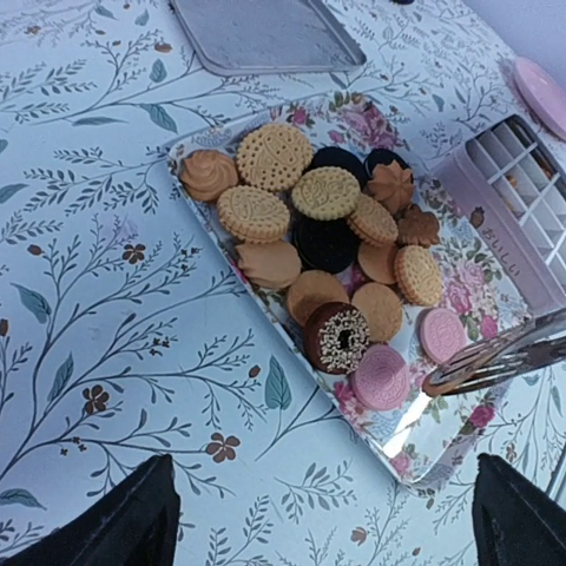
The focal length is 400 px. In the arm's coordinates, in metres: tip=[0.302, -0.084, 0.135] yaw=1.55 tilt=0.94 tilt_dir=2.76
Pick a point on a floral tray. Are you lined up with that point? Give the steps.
Floral tray: at (487, 305)
Where the gripper would land, going straight down: (223, 457)
Gap right in the image ≈ 0.223 m
Gap up in the image ≈ 0.122 m
Image right, in the arm's axes = (cos(yaw), sin(yaw)) = (cos(1.55), sin(1.55)) = (0.021, 1.000)
Image up, in the arm's axes = (-sin(yaw), cos(yaw)) = (-1.000, 0.021)
Move = gap right × image right + gap up × image up = 0.223 × (0.021, 1.000) + 0.122 × (-1.000, 0.021) = (-0.117, 0.226) m
Goal = tip + move = (0.302, -0.084) + (-0.117, 0.226) = (0.185, 0.142) m
Length of the move = √((-0.117)² + 0.226²) = 0.254 m
Lined up (within 0.02 m)? 0.254 ≥ 0.02, so no
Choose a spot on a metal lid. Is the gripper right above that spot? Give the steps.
Metal lid: at (263, 30)
Where the gripper would land, going straight down: (223, 457)
Gap right in the image ≈ -0.005 m, after correcting for the viewing angle (in raw pixels, the point is right of the landing spot)
Gap up in the image ≈ 0.386 m
Image right, in the arm's axes = (cos(yaw), sin(yaw)) = (cos(1.55), sin(1.55)) = (0.021, 1.000)
Image up, in the arm's axes = (-sin(yaw), cos(yaw)) = (-1.000, 0.021)
Move = gap right × image right + gap up × image up = -0.005 × (0.021, 1.000) + 0.386 × (-1.000, 0.021) = (-0.386, 0.003) m
Goal = tip + move = (0.302, -0.084) + (-0.386, 0.003) = (-0.084, -0.081) m
Length of the move = √((-0.386)² + 0.003²) = 0.386 m
Lined up (within 0.02 m)? 0.386 ≥ 0.02, so no
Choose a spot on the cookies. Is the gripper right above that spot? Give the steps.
Cookies: at (328, 223)
Where the gripper would land, going straight down: (223, 457)
Gap right in the image ≈ 0.057 m
Gap up in the image ≈ 0.153 m
Image right, in the arm's axes = (cos(yaw), sin(yaw)) = (cos(1.55), sin(1.55)) = (0.021, 1.000)
Image up, in the arm's axes = (-sin(yaw), cos(yaw)) = (-1.000, 0.021)
Move = gap right × image right + gap up × image up = 0.057 × (0.021, 1.000) + 0.153 × (-1.000, 0.021) = (-0.152, 0.060) m
Goal = tip + move = (0.302, -0.084) + (-0.152, 0.060) = (0.150, -0.024) m
Length of the move = √((-0.152)² + 0.060²) = 0.163 m
Lined up (within 0.02 m)? 0.163 ≥ 0.02, so no
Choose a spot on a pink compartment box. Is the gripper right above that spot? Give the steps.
Pink compartment box: at (517, 202)
Where the gripper would land, going straight down: (223, 457)
Gap right in the image ≈ 0.244 m
Gap up in the image ≈ 0.213 m
Image right, in the arm's axes = (cos(yaw), sin(yaw)) = (cos(1.55), sin(1.55)) = (0.021, 1.000)
Image up, in the arm's axes = (-sin(yaw), cos(yaw)) = (-1.000, 0.021)
Move = gap right × image right + gap up × image up = 0.244 × (0.021, 1.000) + 0.213 × (-1.000, 0.021) = (-0.208, 0.248) m
Goal = tip + move = (0.302, -0.084) + (-0.208, 0.248) = (0.094, 0.164) m
Length of the move = √((-0.208)² + 0.248²) = 0.324 m
Lined up (within 0.02 m)? 0.324 ≥ 0.02, so no
